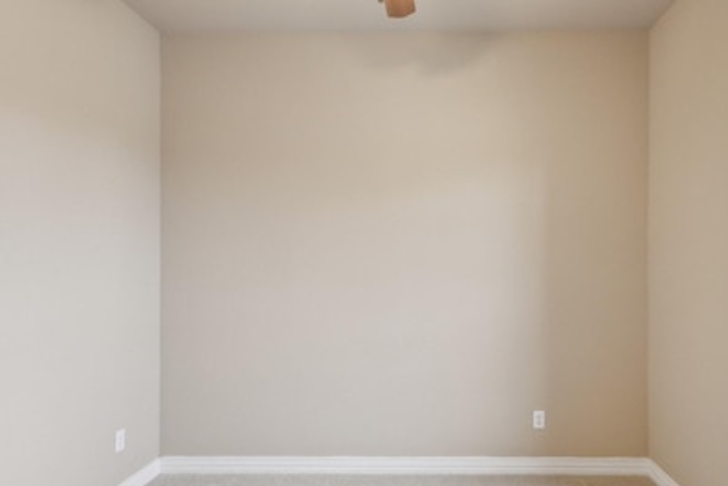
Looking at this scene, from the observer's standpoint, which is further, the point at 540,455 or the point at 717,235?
the point at 540,455

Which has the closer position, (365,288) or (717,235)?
(717,235)

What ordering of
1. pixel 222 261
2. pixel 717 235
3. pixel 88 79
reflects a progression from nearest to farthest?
1. pixel 717 235
2. pixel 88 79
3. pixel 222 261

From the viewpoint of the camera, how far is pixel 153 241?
3563 mm

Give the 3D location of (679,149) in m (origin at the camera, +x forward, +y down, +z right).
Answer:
(2.90, -0.50, 1.68)

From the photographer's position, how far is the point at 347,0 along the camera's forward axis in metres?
3.14

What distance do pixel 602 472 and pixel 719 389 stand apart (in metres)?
1.13

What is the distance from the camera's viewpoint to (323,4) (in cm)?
319

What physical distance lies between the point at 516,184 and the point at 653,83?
99cm

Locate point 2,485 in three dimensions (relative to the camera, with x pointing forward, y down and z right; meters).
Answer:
(2.36, 0.96, -1.41)

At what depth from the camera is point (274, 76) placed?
3.60 metres

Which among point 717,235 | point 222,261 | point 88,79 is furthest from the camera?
point 222,261

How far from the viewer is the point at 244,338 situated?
3.55 m

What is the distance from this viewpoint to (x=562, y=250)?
11.0 ft

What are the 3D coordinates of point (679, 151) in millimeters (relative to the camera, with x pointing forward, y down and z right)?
(2898, -485, 1676)

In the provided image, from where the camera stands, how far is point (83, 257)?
2.92 m

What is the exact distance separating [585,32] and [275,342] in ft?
8.70

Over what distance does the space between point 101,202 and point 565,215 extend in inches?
101

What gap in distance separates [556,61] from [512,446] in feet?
7.72

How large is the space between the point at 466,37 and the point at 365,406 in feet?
7.61

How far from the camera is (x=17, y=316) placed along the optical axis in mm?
2482

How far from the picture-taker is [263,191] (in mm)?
3577

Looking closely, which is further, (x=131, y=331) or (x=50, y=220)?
(x=131, y=331)
